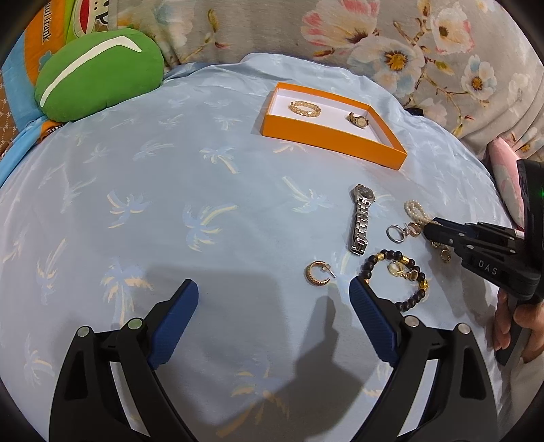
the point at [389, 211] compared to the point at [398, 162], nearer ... the point at [389, 211]
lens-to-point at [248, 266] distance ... 134 millimetres
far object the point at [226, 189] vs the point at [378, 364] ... the point at [226, 189]
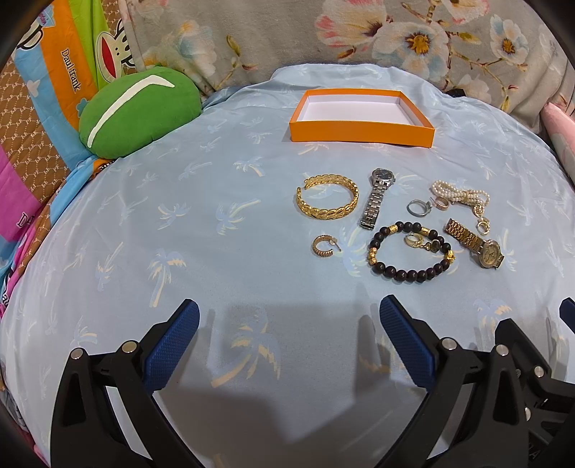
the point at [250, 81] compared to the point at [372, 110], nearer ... the point at [372, 110]
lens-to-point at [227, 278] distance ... 153 millimetres
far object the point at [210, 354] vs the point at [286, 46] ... the point at [286, 46]
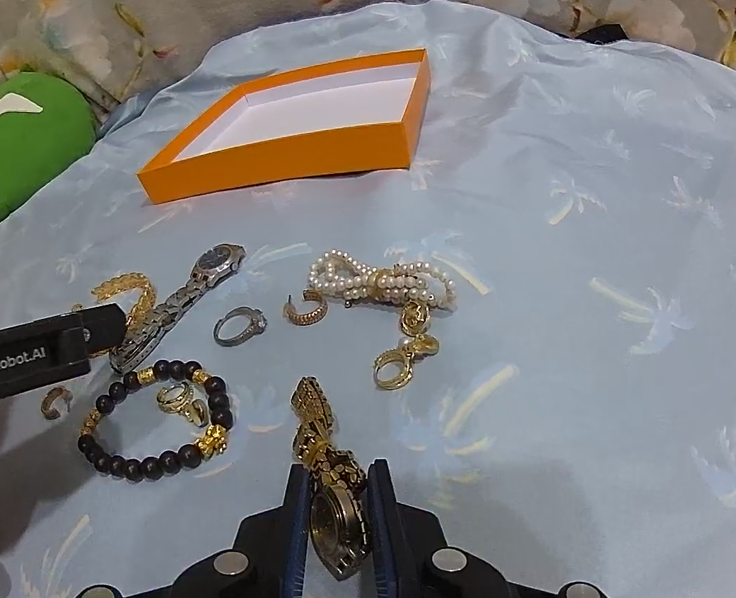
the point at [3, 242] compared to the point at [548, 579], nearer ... the point at [548, 579]
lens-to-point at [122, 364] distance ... 173 millimetres
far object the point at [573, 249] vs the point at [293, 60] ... the point at [293, 60]
